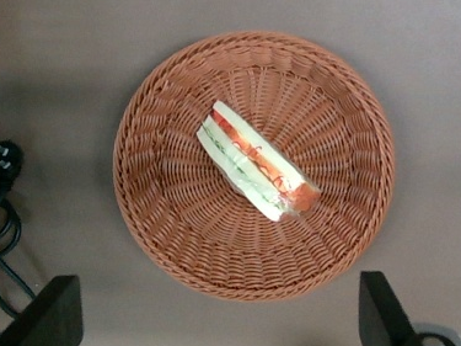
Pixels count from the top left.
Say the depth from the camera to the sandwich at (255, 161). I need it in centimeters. I'd estimate 47.7 centimeters.
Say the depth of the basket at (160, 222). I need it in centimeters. I'd estimate 53.6 centimeters.
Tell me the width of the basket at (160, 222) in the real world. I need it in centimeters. 29.5 centimeters wide.
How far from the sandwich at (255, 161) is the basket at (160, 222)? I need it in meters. Best guess: 0.144 meters.
